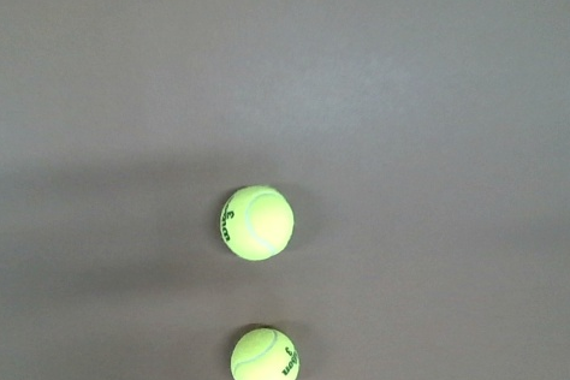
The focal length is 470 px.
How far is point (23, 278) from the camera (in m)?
0.47
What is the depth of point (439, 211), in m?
0.47
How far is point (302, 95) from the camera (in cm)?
44.5
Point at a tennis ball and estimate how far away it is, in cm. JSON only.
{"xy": [266, 358], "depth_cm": 44.2}
